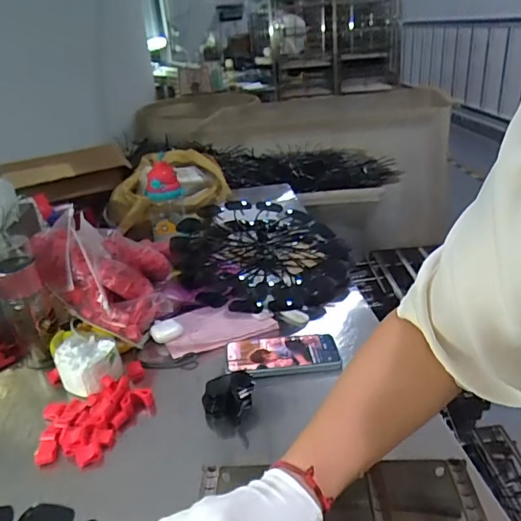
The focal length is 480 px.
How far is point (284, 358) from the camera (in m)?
0.686
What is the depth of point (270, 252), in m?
0.912
